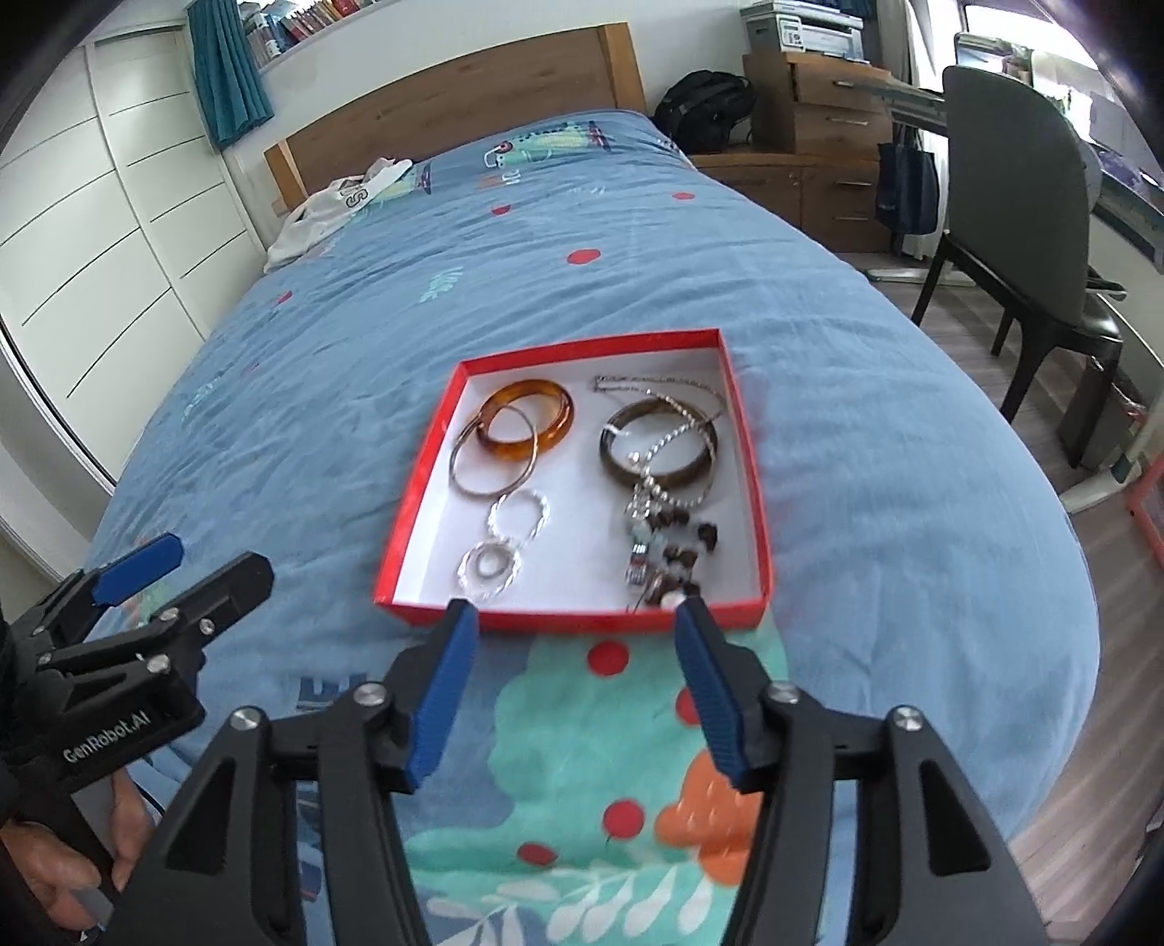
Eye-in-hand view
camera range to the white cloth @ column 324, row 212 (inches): 44.3
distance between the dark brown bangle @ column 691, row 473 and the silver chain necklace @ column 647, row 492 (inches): 1.1
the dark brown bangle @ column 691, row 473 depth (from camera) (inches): 10.3
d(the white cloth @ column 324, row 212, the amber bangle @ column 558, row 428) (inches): 58.6
